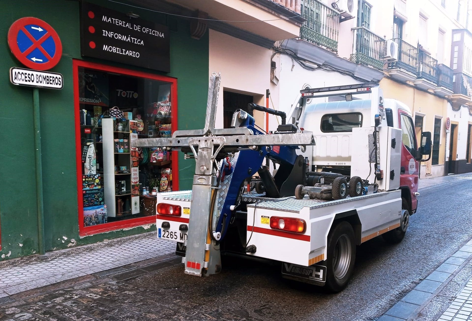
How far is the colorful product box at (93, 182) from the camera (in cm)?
627.0
